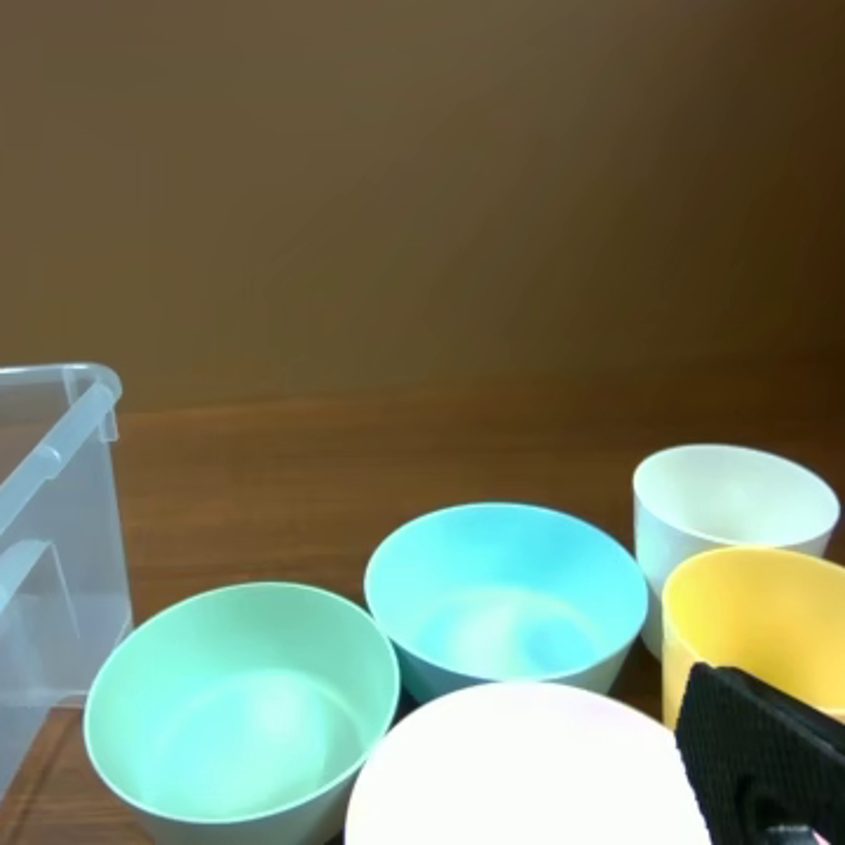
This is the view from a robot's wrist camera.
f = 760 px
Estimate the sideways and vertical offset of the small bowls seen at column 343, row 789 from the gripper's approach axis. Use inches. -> Aligning the claw with the small bowls seen at column 343, row 789 in the tool frame takes 0.1 in to the right and 5.5 in down.
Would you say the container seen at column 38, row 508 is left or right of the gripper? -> For alignment with the container seen at column 38, row 508, the direction of travel is left.
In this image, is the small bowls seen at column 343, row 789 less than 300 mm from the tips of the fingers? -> yes
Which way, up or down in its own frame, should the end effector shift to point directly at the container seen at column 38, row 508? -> In the tool frame, the vertical direction toward the container seen at column 38, row 508 is down.
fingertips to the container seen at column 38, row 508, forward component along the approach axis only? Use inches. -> Projected onto the approach axis, the distance from the fingertips to the container seen at column 38, row 508 comes to 6.3 in.
